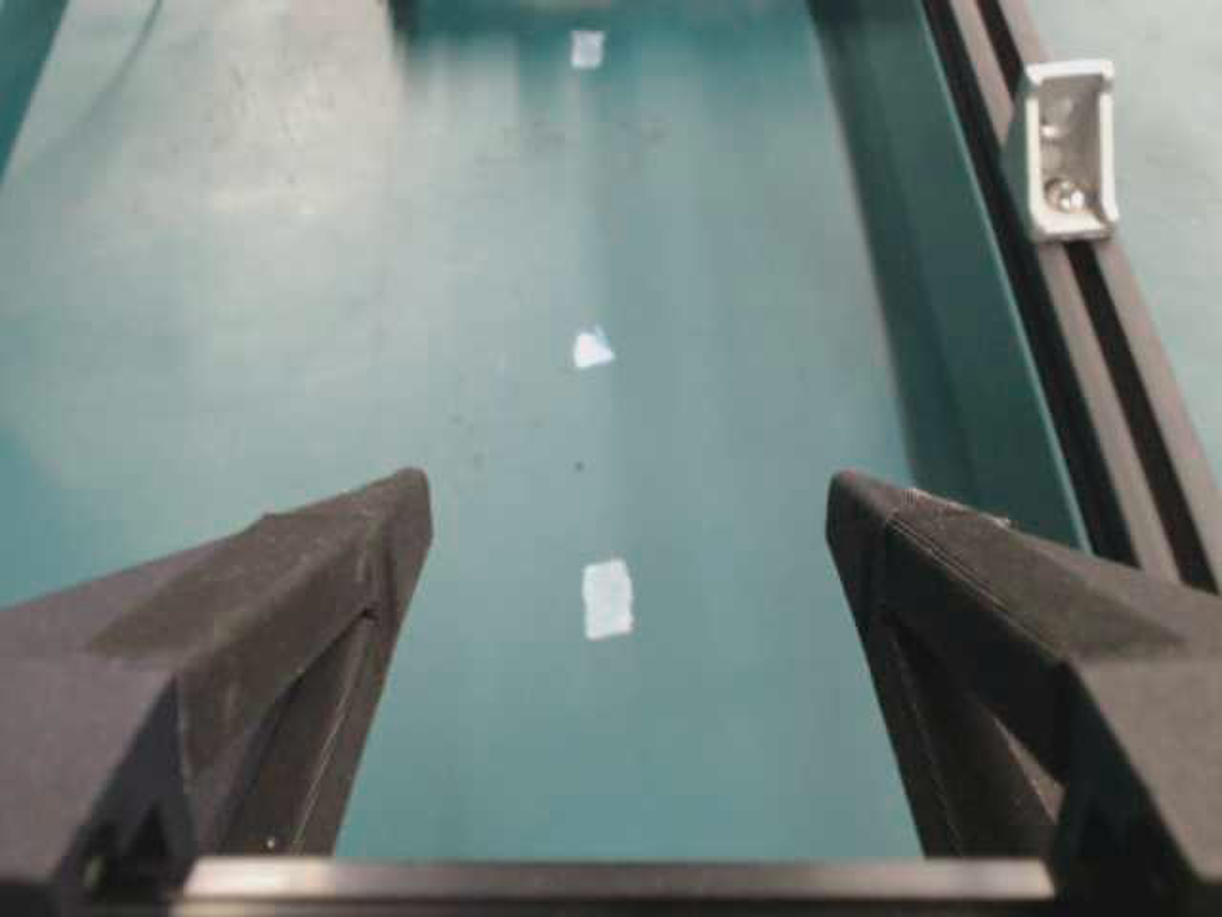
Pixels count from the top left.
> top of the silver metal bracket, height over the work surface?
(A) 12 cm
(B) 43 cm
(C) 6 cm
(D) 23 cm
C
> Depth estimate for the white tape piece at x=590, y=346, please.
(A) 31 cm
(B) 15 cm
A
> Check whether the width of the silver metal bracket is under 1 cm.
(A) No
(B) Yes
A
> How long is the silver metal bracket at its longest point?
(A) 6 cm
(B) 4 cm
B
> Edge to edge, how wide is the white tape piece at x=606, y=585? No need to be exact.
1 cm
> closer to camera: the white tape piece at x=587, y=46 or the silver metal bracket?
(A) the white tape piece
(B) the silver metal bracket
B
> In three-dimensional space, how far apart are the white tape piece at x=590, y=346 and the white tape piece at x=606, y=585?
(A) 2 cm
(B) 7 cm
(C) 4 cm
B
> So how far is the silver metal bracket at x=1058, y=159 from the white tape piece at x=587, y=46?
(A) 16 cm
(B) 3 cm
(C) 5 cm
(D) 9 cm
A
